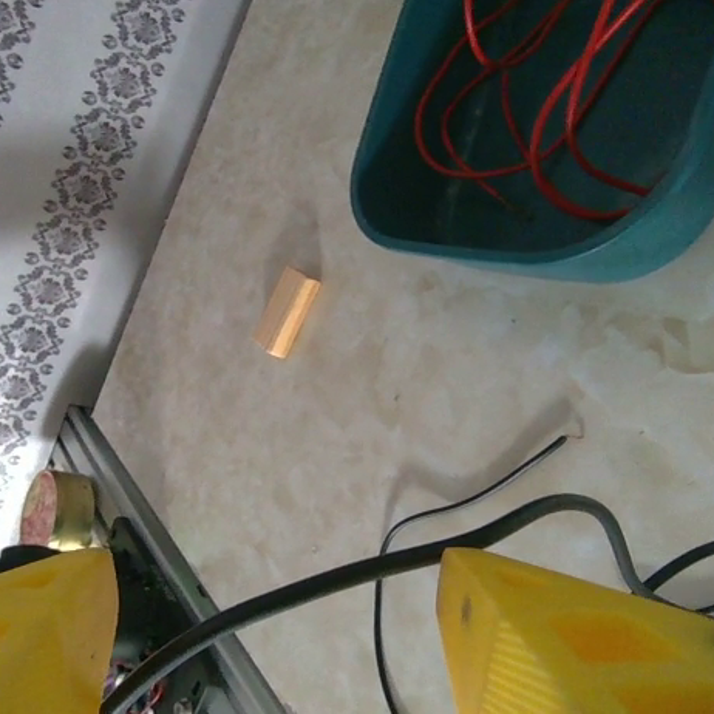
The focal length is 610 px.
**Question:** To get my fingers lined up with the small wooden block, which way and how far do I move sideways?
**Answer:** right 1.2 centimetres

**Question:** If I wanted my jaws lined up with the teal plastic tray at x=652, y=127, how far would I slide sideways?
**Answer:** right 16.8 centimetres

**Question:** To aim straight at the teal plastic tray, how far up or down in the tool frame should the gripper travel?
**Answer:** up 4.5 centimetres

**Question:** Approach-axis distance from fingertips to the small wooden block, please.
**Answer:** 32.4 centimetres

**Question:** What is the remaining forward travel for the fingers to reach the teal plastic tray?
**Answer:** 21.2 centimetres

